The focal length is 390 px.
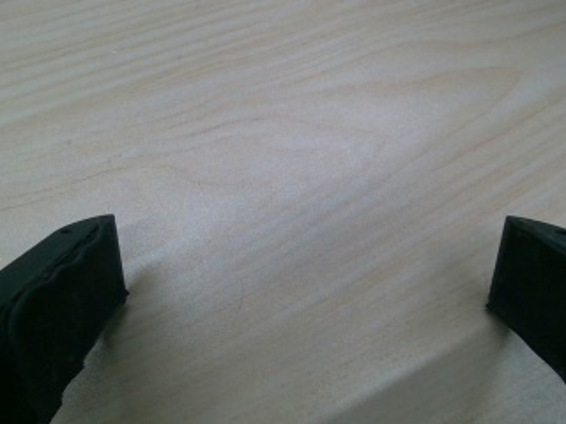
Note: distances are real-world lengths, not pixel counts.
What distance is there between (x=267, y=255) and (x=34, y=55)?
0.364ft

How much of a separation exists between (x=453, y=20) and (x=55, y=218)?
15.6 cm

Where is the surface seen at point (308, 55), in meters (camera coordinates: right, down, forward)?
(0.009, -0.056, 0.137)

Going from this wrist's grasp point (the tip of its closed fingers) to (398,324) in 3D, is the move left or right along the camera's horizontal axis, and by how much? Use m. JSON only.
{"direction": "right", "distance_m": 0.023}

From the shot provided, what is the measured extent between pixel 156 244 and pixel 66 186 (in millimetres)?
34

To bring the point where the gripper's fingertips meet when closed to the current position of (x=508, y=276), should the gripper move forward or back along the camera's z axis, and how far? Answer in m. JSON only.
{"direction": "back", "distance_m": 0.033}

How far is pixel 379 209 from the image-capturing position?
0.371ft

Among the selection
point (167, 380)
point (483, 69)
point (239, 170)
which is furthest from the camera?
point (483, 69)

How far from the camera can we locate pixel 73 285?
0.067 metres

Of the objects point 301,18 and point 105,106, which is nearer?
point 105,106

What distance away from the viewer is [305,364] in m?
0.095

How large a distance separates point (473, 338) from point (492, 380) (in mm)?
10

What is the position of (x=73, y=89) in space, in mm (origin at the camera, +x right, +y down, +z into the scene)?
(-71, -42, 128)

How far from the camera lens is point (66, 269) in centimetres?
6.6

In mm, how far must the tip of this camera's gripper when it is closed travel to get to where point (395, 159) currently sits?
37

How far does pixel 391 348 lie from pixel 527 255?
40 mm

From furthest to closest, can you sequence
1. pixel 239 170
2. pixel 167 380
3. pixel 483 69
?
pixel 483 69 > pixel 239 170 > pixel 167 380

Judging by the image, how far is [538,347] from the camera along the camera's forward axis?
7.5 centimetres

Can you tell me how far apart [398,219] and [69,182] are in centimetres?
9.8

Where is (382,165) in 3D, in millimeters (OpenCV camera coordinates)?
(31, -15, 120)

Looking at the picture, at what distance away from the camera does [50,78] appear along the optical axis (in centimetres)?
12.9

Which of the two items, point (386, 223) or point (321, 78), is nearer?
point (386, 223)

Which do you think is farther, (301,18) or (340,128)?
(301,18)

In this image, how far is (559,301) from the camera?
0.070m

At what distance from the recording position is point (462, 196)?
116 mm

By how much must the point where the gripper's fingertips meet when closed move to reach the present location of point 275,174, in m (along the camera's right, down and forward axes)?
(-0.009, -0.019, 0.003)

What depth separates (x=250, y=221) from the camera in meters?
0.110
